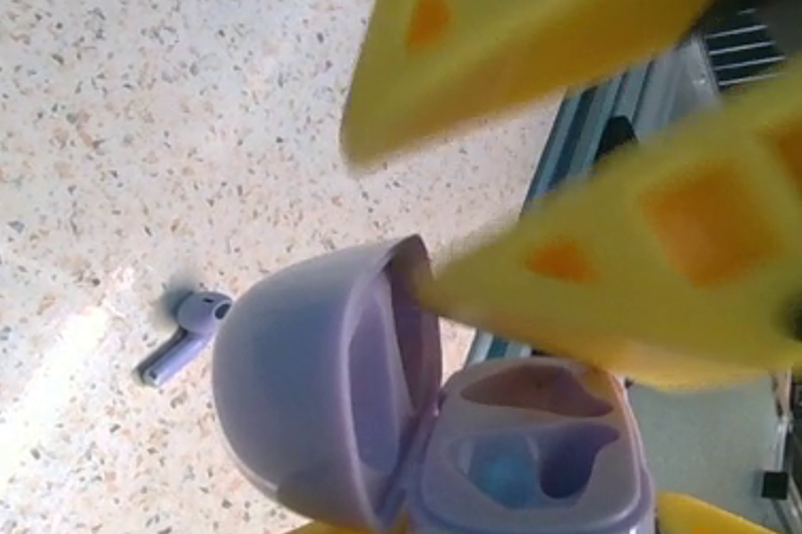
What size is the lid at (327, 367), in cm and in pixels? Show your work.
Physical span ≈ 2.2 cm
Edges: (311, 260), (351, 526)
Span in the image = √((351 − 311)² + (526 − 260)²) = 269 px
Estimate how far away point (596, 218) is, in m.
0.07
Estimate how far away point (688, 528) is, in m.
0.08
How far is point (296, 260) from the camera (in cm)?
29.1
